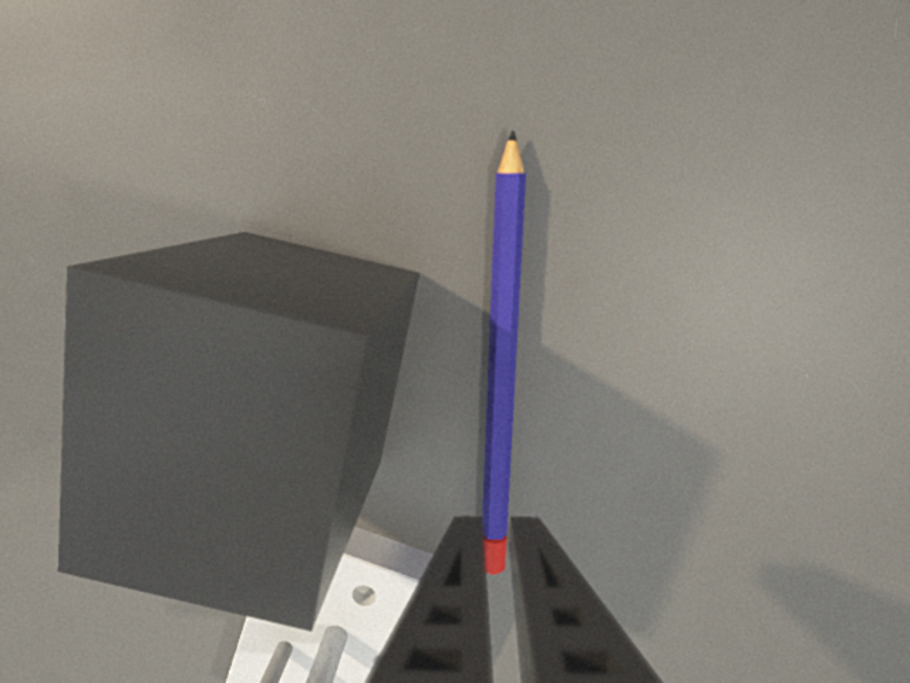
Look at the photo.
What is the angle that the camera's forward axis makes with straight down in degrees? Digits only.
16
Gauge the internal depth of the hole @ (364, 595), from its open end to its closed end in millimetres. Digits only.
5
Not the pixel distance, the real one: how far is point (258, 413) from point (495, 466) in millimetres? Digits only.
79
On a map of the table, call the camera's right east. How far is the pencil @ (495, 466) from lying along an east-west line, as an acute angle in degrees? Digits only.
89
